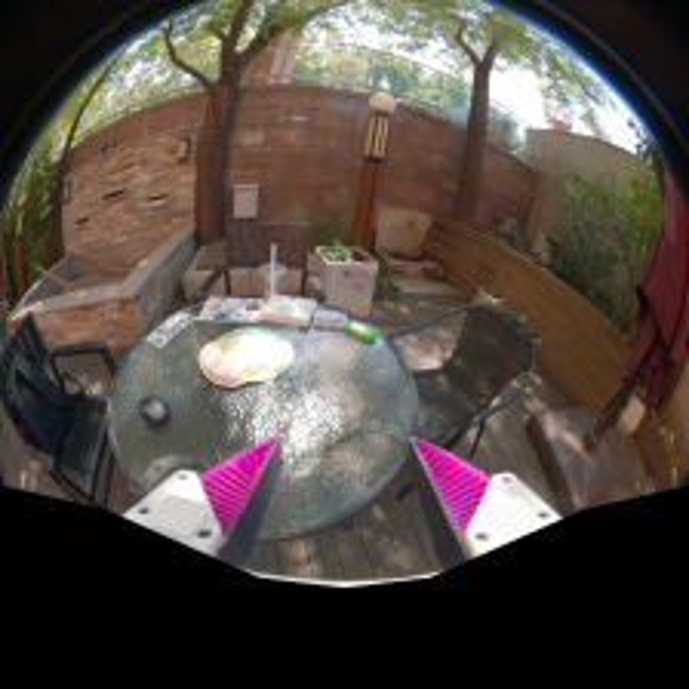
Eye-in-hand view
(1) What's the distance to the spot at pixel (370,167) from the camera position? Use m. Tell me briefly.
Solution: Looks like 2.05 m.
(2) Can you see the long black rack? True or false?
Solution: false
